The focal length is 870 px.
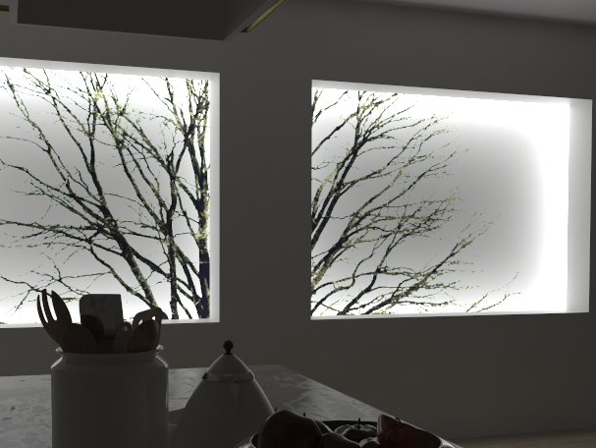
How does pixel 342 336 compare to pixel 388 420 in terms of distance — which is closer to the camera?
pixel 388 420

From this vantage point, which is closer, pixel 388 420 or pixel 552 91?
pixel 388 420

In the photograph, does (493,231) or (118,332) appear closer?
(118,332)

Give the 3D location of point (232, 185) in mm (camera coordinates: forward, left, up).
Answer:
(4452, 333, 195)

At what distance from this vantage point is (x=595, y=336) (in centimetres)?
514

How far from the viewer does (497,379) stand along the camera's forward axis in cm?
492

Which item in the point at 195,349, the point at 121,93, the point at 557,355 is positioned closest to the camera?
the point at 195,349

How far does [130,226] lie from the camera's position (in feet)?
15.4

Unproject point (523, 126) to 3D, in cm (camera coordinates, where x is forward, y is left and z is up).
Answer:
(547, -142, 61)

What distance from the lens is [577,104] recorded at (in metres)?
5.28

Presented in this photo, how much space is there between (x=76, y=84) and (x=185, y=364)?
1.56 metres

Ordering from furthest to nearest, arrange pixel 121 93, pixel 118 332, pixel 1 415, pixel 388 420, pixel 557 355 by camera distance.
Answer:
pixel 557 355 → pixel 121 93 → pixel 1 415 → pixel 118 332 → pixel 388 420

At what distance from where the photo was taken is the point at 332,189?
16.6 feet

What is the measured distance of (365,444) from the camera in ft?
2.98

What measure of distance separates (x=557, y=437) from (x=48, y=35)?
3423mm

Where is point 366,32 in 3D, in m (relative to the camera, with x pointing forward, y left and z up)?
(4.70, -0.37, 1.02)

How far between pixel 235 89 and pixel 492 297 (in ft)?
6.92

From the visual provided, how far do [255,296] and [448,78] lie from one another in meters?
1.62

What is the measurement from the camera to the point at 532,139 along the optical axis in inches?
216

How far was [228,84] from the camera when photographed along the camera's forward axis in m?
4.46

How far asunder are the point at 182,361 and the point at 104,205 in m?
0.95

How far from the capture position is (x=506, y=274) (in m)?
5.41

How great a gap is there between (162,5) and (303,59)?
116 inches
